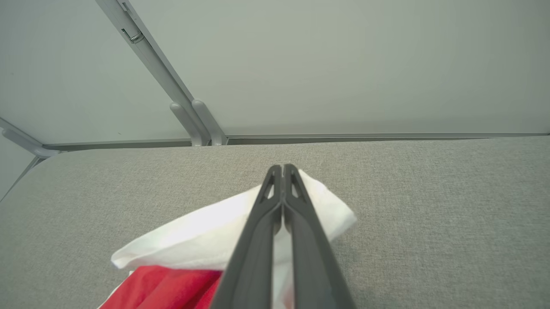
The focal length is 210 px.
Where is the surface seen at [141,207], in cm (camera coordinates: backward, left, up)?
(-24.0, 15.1, -6.1)

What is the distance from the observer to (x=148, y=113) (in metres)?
0.626

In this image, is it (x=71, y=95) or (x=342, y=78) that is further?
(x=71, y=95)

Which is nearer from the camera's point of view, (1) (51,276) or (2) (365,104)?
(1) (51,276)

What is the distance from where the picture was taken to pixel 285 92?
0.492m

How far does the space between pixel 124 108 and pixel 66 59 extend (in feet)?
0.563

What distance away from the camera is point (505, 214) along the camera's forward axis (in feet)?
0.585

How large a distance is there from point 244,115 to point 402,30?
0.389 m

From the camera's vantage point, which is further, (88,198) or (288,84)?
(288,84)

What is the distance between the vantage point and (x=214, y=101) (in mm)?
559

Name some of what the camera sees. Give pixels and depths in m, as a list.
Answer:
- metal frame rail (171, 90): 0.543 m

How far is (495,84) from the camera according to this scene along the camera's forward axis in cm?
38.3

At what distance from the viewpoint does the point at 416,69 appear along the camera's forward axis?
0.392 meters

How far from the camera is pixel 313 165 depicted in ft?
0.805

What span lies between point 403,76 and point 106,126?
0.896 m

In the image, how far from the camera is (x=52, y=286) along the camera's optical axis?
0.198m

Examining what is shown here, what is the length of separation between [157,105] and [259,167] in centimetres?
48.5

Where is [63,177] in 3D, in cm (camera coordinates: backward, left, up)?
(-30.2, 31.0, -3.4)
